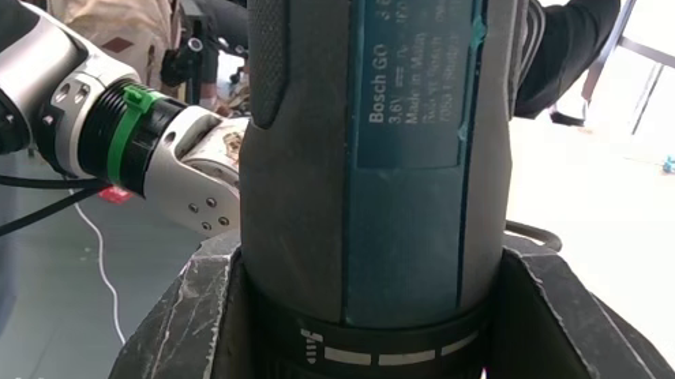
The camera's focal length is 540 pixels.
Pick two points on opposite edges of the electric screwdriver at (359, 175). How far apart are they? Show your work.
True span ≈ 3.5 cm
Endpoints: (240, 173), (508, 179)
Span in the image = √((508 − 240)² + (179 − 173)²) = 268 px
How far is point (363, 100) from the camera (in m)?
0.060
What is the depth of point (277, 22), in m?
0.063
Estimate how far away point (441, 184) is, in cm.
6.4
